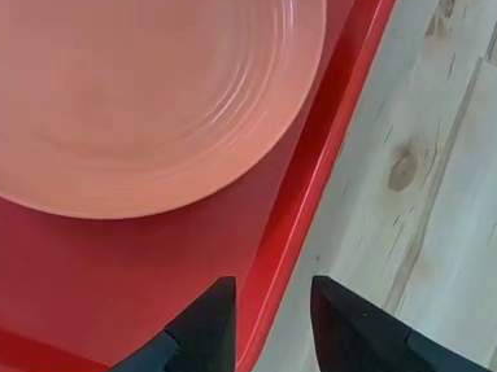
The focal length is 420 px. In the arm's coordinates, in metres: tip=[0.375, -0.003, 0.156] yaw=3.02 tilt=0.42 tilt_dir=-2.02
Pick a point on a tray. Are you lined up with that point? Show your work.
Tray: at (8, 290)
Going straight down, the gripper lands at: (221, 266)
Error right in the image ≈ -0.129 m
Error up in the image ≈ -0.014 m
Image right, in the arm's axes = (cos(yaw), sin(yaw)) = (cos(3.02), sin(3.02)) = (-0.993, 0.121)
Image up, in the arm's axes = (-sin(yaw), cos(yaw)) = (-0.121, -0.993)
Move = error right × image right + error up × image up = -0.129 × (-0.993, 0.121) + (-0.014) × (-0.121, -0.993) = (0.130, -0.002) m
Goal = tip + move = (0.375, -0.003) + (0.130, -0.002) = (0.505, -0.005) m
Distance to move = √(0.130² + (-0.002)²) = 0.130 m
Lined up (within 0.02 m)? 0.130 ≥ 0.02, so no
